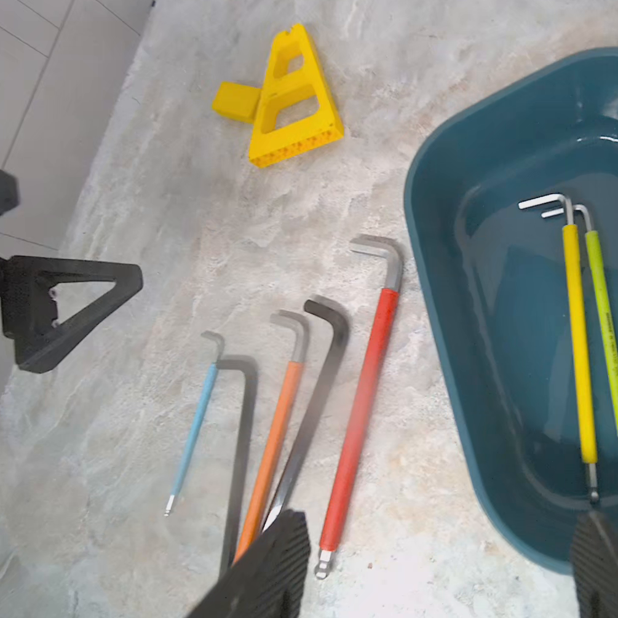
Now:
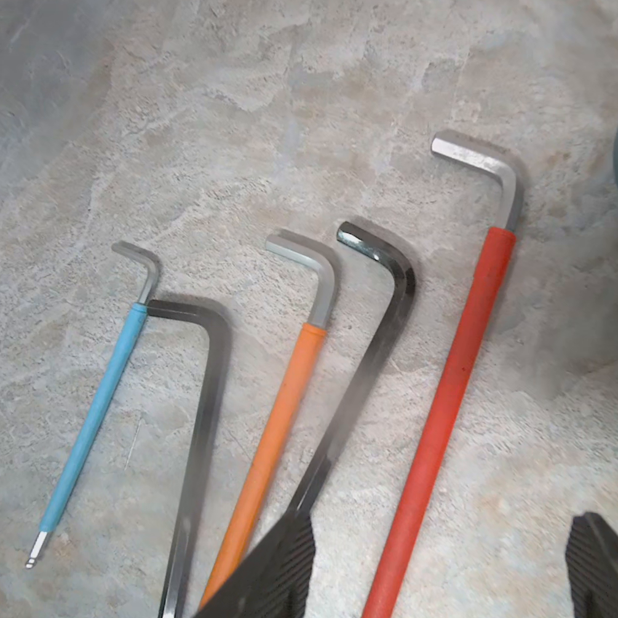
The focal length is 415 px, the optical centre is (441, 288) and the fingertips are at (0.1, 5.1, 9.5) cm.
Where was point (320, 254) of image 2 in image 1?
[296, 320]
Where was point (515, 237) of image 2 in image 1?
[399, 291]
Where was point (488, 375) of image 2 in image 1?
[391, 378]
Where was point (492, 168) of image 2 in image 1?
[382, 253]
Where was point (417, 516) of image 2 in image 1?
[351, 469]
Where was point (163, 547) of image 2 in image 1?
[227, 501]
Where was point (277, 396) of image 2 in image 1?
[277, 406]
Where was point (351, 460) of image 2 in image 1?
[318, 440]
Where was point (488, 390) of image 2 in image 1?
[391, 388]
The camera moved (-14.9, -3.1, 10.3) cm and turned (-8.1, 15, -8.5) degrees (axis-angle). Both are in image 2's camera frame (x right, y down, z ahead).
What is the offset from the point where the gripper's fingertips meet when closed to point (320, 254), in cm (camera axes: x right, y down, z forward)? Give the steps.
In image 1: (296, 320)
Lens distortion: small
Without the rotation = (296, 320) rotated by (8.1, -15, 8.5) degrees = (159, 228)
Parallax in x = 159 - 320 = -161 px
Pixels from centre = 159 - 441 = -282 px
Depth = (focal length * move right - pixels from centre * move ahead) / parallax = (415 * (-14.9) - (-282) * 10.3) / (-161) = (-6183.5 - (-2904.6)) / (-161) = -3278.9 / (-161) = 20.4 cm
Right of the camera = (x - centre x) * depth / focal length = (320 - 441) * 20.4 / 415 = -5.9 cm
Down from the camera = (y - centre y) * depth / focal length = (254 - 288) * 20.4 / 415 = -1.7 cm
From the fingertips = (right, down, depth) - fingertips = (-5.9, -1.7, 20.4) - (0.1, 5.1, 9.5) = (-6.0, -6.8, 10.9) cm
Between the fingers? no
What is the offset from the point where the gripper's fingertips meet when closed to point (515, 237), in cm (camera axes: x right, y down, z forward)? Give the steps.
In image 1: (399, 291)
Lens distortion: small
Without the rotation = (399, 291) rotated by (8.1, -15, 8.5) degrees = (287, 215)
Parallax in x = 287 - 515 = -228 px
Pixels from centre = 287 - 441 = -154 px
Depth = (focal length * move right - pixels from centre * move ahead) / parallax = (415 * (-14.9) - (-154) * 10.3) / (-228) = (-6183.5 - (-1586.2)) / (-228) = -4597.3 / (-228) = 20.2 cm
Right of the camera ≈ 3.6 cm
Down from the camera ≈ -2.3 cm
From the fingertips = (right, down, depth) - fingertips = (3.6, -2.3, 20.2) - (0.1, 5.1, 9.5) = (3.5, -7.4, 10.7) cm
Between the fingers? no
